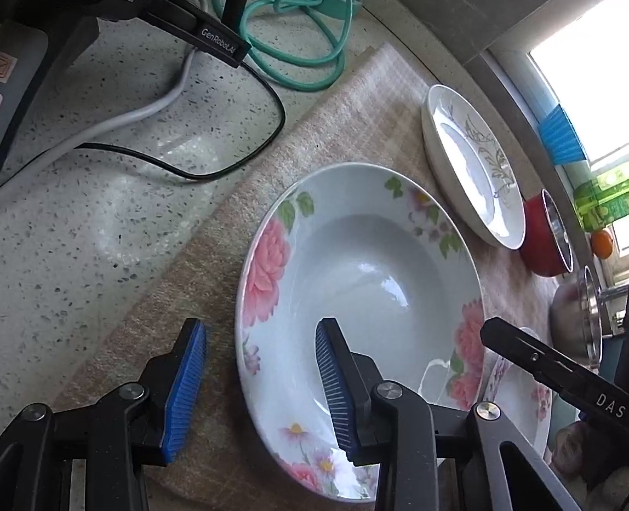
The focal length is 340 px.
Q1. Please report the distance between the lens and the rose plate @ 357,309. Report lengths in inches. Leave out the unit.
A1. 7.6

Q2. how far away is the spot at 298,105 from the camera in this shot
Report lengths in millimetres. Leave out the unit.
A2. 255

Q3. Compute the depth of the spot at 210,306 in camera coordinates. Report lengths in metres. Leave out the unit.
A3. 0.141

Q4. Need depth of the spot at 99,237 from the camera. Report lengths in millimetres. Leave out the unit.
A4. 146

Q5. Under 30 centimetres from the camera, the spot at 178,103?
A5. Yes

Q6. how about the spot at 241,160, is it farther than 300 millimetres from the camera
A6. No

